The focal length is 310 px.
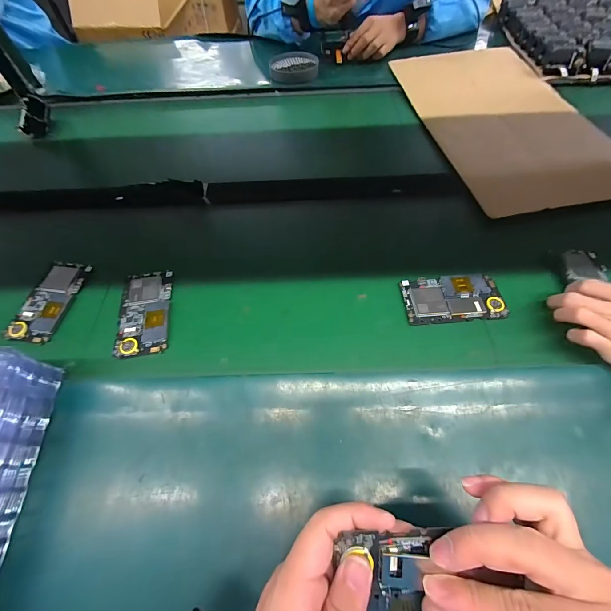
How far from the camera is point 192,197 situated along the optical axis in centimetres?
51.8

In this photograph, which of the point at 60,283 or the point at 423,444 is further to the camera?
the point at 60,283

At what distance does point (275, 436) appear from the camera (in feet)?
1.06

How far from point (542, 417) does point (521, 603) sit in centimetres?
20.8

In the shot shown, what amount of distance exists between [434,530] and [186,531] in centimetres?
22.5

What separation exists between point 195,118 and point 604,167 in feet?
2.64

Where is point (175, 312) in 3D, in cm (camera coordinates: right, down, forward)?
(-17.1, 1.0, 40.4)

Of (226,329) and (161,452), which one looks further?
(226,329)

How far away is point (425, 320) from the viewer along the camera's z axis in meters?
0.38

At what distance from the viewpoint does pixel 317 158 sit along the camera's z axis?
27.73 inches

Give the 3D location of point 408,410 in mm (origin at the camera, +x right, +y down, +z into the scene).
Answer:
(110, 112, 326)

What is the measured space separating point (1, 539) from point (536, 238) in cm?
73.2

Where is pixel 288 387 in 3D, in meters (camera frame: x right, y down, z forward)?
(-0.018, 0.090, 0.340)

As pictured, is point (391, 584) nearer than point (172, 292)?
Yes

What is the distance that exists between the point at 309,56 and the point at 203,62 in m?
0.27

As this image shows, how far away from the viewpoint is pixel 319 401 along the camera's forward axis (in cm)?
33.3

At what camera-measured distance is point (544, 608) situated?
0.521 ft

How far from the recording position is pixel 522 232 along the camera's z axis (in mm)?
480

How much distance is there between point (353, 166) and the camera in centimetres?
69.5

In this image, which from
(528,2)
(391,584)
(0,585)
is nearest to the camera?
(391,584)

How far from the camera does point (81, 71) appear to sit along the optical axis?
3.818ft

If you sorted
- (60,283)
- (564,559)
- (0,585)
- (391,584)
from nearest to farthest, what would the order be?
(564,559), (391,584), (0,585), (60,283)

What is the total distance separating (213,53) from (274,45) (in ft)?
0.63
